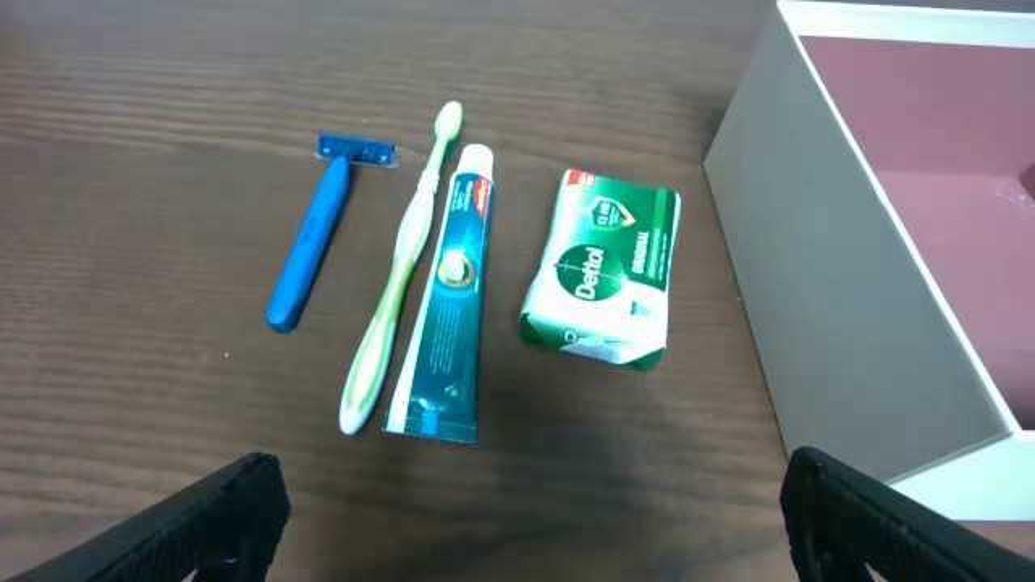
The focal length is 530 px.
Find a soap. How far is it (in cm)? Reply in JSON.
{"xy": [594, 309], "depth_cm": 20.3}
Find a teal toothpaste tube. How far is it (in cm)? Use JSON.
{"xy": [432, 406], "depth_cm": 19.8}
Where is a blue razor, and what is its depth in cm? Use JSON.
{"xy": [346, 151], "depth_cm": 27.4}
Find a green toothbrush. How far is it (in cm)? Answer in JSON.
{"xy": [364, 380], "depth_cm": 20.2}
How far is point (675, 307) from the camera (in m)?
0.24
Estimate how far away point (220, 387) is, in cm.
20.6
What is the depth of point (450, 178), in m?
0.28
